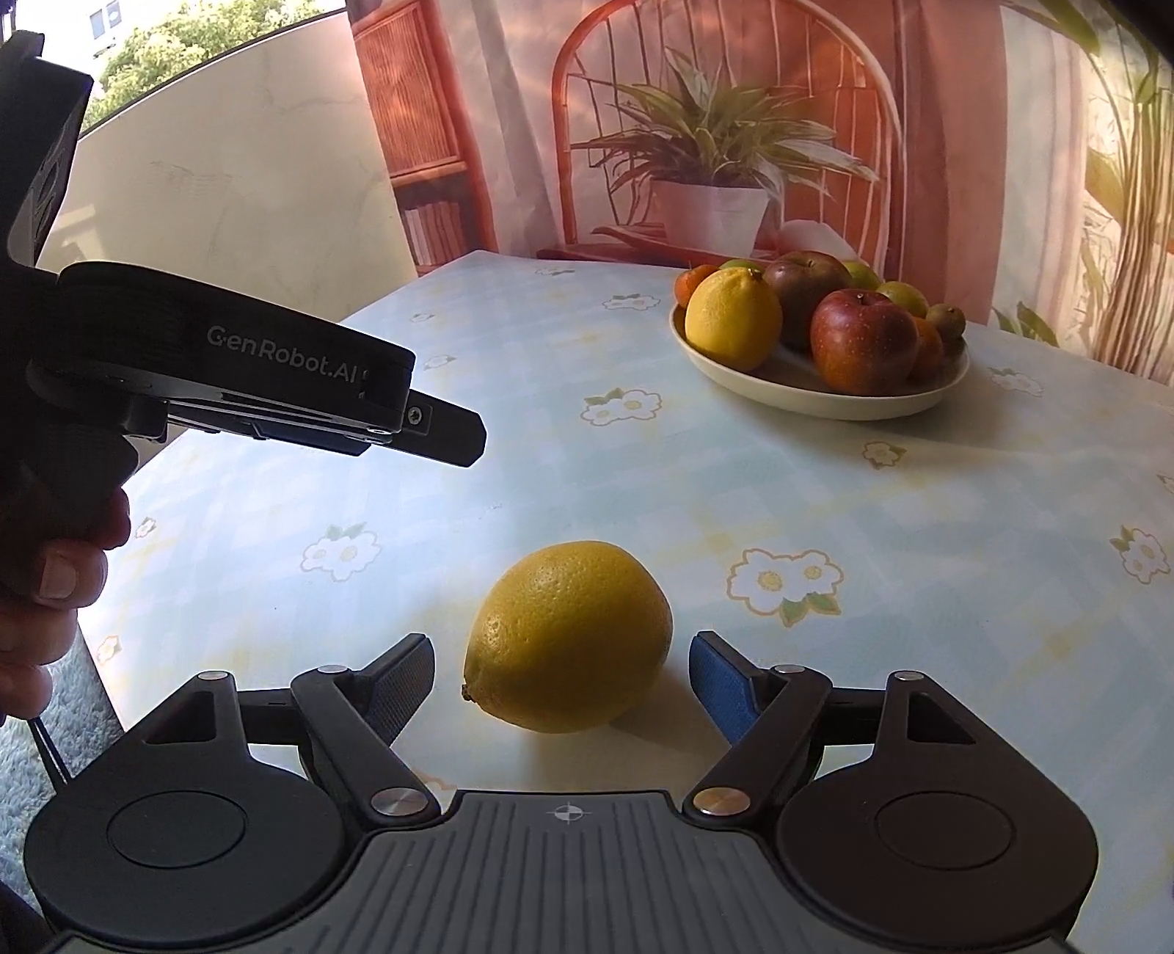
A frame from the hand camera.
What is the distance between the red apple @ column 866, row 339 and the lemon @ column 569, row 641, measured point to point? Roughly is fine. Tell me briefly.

Estimated: 213 mm.

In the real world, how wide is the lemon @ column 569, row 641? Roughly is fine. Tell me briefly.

Around 47 mm, I'd say.

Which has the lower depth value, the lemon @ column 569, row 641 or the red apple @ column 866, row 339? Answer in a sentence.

That would be the lemon.

